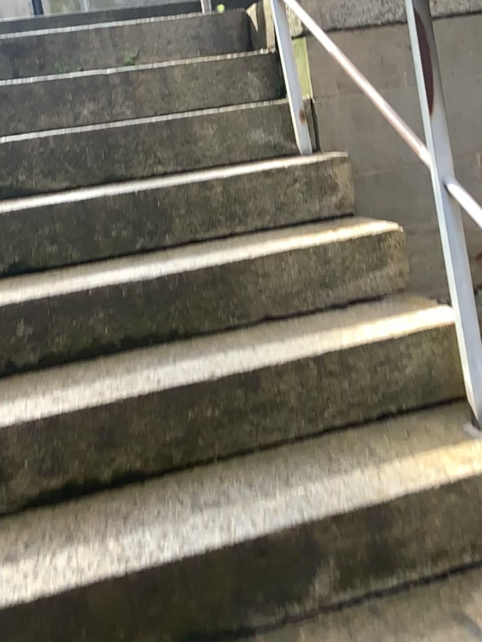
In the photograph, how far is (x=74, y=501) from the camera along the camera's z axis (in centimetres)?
158

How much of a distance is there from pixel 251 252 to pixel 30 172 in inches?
28.8

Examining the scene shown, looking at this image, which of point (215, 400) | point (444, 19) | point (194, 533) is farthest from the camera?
point (444, 19)

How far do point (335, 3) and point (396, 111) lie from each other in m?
0.37

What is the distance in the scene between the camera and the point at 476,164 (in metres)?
2.66

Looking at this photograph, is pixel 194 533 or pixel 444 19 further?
pixel 444 19

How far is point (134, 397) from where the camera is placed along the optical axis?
1.62 meters

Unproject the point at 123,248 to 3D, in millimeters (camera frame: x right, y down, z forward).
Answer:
(-293, -182, 2140)

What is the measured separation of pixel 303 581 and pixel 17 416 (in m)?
0.59

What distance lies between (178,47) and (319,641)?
2.26 metres

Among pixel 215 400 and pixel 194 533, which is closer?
pixel 194 533

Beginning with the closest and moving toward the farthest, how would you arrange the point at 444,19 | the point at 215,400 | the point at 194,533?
1. the point at 194,533
2. the point at 215,400
3. the point at 444,19

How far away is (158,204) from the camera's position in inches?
86.6

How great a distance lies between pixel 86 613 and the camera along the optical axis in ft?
4.40

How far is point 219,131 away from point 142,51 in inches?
26.6

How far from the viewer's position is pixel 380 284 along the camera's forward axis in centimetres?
203

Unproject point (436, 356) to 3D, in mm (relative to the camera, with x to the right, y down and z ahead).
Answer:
(402, 74, 1748)

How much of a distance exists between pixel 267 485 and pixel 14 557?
1.41 ft

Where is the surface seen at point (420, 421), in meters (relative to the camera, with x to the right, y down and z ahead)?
(0.36, 0.20, 1.73)

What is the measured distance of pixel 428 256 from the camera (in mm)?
2587

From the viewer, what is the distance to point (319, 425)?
1704 mm

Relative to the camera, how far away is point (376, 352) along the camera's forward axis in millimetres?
1707
